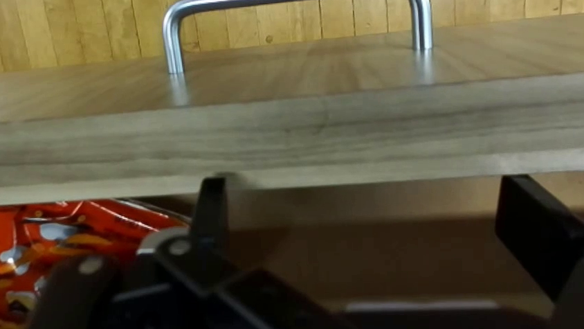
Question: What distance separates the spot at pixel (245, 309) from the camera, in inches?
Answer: The camera is 3.5 inches from the spot at pixel (245, 309).

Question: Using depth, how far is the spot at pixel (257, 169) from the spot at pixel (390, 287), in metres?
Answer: Straight line: 0.142 metres.

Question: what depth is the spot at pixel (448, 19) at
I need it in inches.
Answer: About 35.7 inches.

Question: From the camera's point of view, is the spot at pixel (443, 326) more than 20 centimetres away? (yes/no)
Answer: no

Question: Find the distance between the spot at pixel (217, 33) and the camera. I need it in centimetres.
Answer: I'd estimate 93.9 centimetres.

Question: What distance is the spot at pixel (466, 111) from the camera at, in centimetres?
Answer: It's roughly 14.6 centimetres from the lens.

